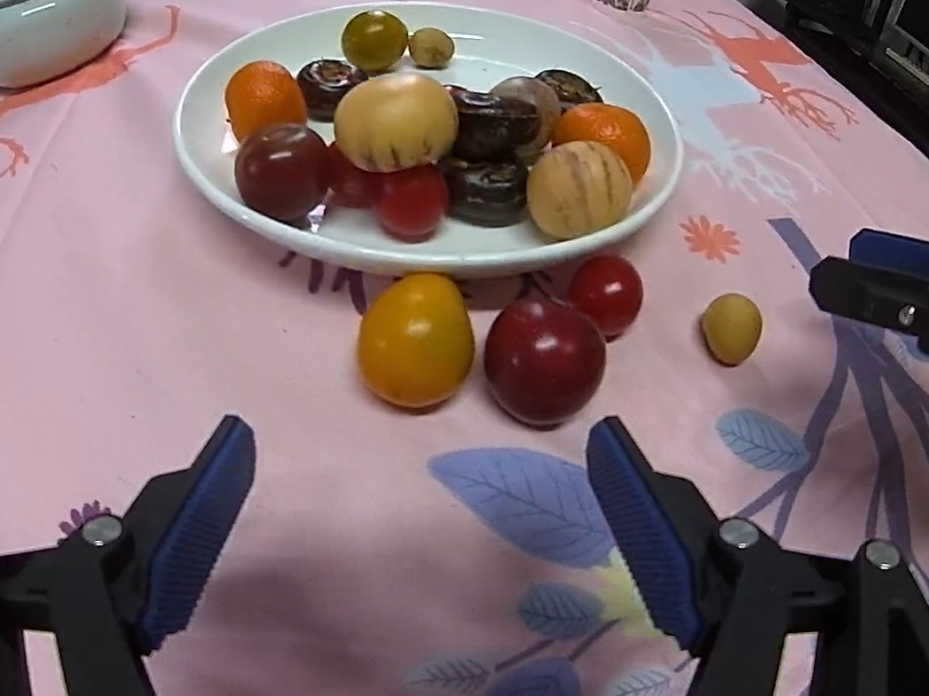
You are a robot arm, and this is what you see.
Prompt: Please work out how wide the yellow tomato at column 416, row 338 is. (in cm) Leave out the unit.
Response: 3.7

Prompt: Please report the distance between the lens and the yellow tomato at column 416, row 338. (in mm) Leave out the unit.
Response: 163

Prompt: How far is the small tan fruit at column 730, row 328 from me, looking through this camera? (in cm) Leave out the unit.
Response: 18.6

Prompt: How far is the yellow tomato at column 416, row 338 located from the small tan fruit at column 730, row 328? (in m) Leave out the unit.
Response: 0.124

